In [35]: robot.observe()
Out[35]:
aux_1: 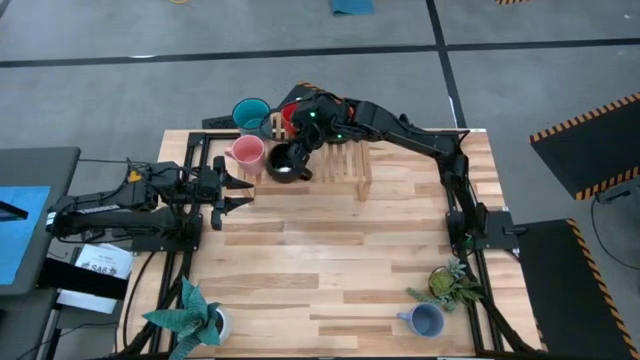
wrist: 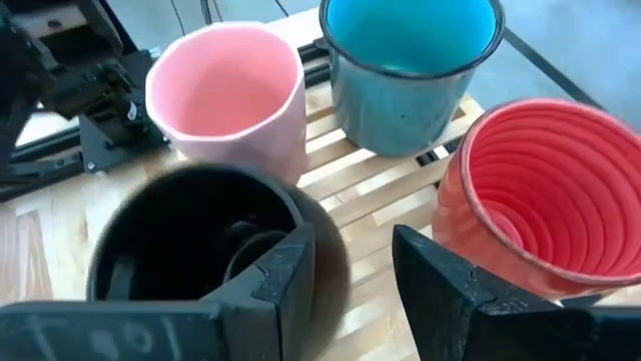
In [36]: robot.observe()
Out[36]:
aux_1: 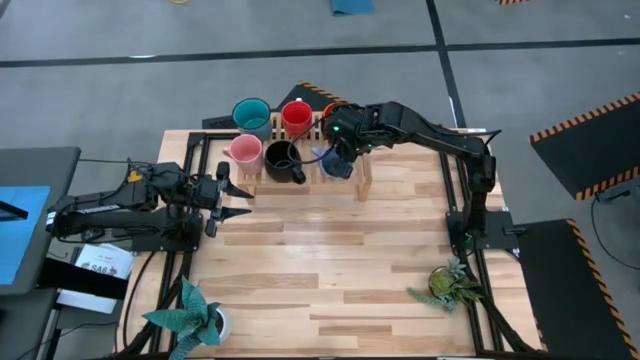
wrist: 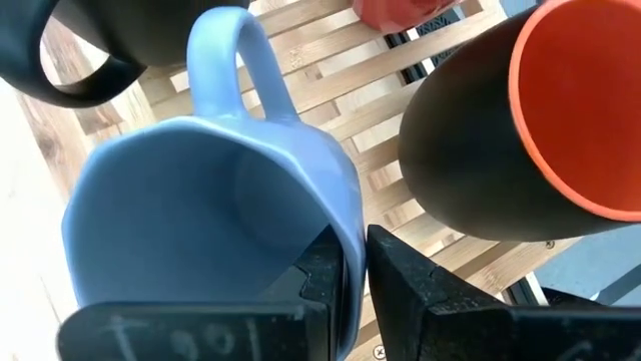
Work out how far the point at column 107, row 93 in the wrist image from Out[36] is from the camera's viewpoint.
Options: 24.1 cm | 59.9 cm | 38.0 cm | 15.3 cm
15.3 cm
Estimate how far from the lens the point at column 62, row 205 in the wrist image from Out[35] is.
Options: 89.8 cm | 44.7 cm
44.7 cm
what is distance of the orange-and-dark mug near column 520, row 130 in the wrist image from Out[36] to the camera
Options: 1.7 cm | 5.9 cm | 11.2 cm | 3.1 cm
11.2 cm
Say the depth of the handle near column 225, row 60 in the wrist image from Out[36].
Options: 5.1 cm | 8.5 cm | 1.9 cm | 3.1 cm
8.5 cm
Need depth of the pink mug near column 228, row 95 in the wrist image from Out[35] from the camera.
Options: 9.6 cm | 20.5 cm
20.5 cm
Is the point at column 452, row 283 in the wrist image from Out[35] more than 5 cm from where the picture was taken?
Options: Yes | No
Yes
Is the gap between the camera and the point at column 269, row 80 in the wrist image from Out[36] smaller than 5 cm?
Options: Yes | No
No
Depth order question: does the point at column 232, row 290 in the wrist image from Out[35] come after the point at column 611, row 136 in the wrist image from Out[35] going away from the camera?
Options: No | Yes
No
